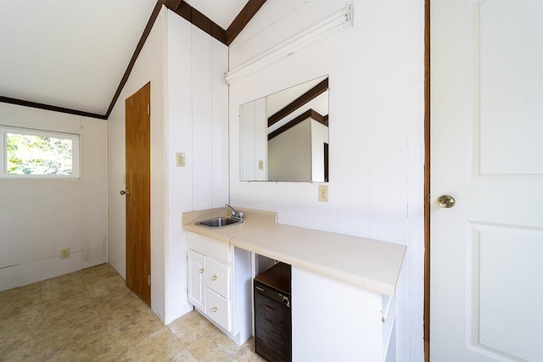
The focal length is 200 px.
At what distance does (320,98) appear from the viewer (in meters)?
1.38

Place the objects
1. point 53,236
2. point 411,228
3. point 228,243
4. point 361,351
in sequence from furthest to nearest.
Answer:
point 53,236 > point 228,243 > point 411,228 > point 361,351

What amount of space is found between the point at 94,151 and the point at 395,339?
3.60 m

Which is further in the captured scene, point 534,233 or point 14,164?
point 14,164

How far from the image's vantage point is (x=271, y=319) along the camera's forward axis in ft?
3.87

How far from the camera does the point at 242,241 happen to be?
1200 mm

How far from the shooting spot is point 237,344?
1.37 meters

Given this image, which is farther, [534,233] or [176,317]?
[176,317]

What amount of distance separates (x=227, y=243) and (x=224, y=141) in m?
1.05

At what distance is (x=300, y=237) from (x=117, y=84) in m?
2.65

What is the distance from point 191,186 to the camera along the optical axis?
169cm

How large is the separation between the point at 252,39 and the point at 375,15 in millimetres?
1070

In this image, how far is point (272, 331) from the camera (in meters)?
1.18

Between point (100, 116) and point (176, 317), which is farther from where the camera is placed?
point (100, 116)

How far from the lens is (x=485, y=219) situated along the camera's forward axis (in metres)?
0.90

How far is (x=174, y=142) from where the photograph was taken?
1570mm

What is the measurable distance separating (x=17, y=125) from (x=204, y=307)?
2754mm

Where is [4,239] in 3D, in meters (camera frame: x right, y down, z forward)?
(-2.76, 0.61, 2.04)

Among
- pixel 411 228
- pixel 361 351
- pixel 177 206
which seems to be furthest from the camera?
pixel 177 206

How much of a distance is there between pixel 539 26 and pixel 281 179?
1.42 m

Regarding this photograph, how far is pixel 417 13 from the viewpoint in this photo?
103 centimetres

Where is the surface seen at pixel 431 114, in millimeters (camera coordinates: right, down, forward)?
(828, -343, 1017)

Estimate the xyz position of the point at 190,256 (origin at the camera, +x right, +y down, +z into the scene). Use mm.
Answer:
(-663, 618, 1606)
